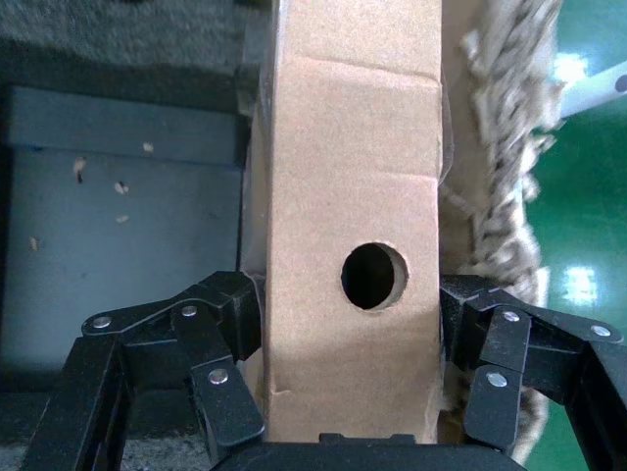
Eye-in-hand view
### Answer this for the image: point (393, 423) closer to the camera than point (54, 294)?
Yep

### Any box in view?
Yep

